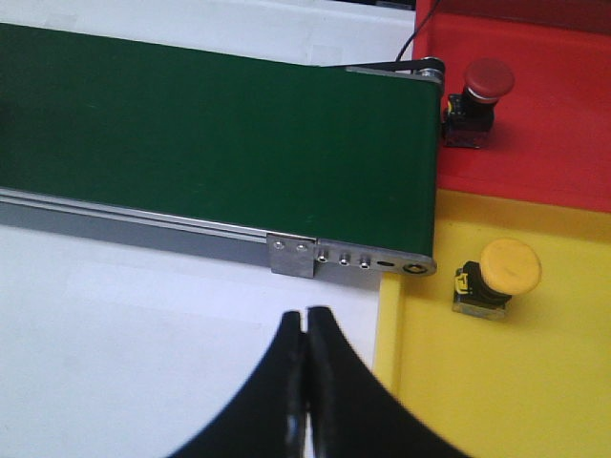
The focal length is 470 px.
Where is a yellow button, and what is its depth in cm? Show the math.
Pixel: (510, 264)
Endpoints: (480, 267), (540, 267)
Apparent size = 540 − 480 = 60 px
Physical size ≈ 3.6 cm
Distance from the camera = focal length × physical size ÷ apparent size = 470 × 3.6 ÷ 60 = 28.2 cm
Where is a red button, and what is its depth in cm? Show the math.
Pixel: (489, 76)
Endpoints: (465, 78), (514, 78)
Apparent size = 514 − 465 = 49 px
Physical size ≈ 3.6 cm
Distance from the camera = focal length × physical size ÷ apparent size = 470 × 3.6 ÷ 49 = 34.5 cm
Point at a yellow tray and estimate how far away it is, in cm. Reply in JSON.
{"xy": [516, 385], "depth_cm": 33.5}
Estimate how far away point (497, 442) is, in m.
0.318
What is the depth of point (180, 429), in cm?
32.2
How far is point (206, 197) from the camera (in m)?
0.324
